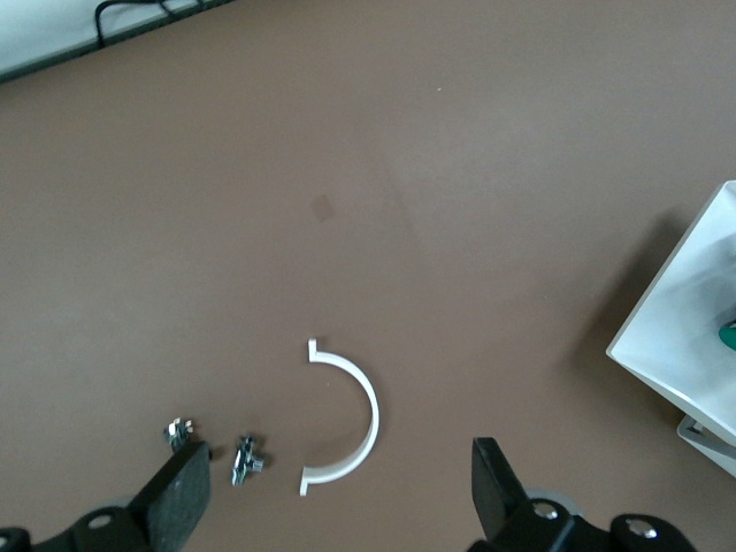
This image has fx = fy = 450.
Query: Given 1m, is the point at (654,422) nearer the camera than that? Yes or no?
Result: yes
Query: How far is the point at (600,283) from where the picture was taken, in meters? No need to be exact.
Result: about 0.59m
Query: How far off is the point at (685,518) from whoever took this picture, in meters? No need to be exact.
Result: about 0.61m
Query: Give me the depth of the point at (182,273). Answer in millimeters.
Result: about 560mm
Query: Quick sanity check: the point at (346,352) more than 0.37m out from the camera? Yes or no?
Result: yes
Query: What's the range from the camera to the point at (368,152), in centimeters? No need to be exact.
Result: about 57cm
